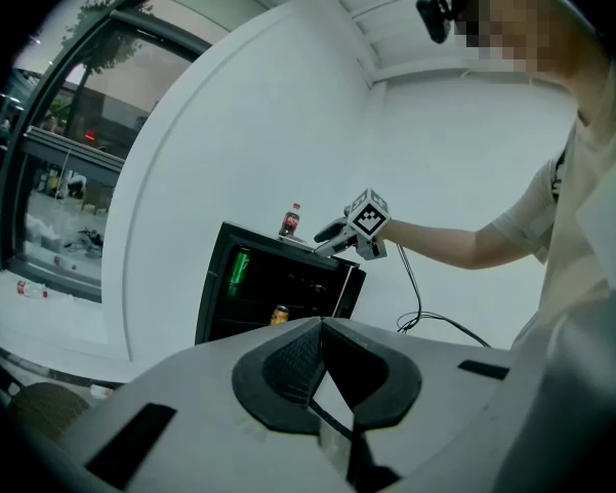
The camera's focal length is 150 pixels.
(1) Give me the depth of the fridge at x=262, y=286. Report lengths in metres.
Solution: It's roughly 0.600 m from the lens.
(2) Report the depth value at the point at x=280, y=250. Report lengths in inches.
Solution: I'd estimate 14.6 in.
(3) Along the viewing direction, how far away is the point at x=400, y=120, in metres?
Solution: Approximately 0.825 m.
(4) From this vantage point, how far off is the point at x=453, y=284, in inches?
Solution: Estimated at 20.3 in.
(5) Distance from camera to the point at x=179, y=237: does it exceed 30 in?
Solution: no
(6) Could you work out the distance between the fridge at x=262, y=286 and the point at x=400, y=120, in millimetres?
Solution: Around 1382 mm.
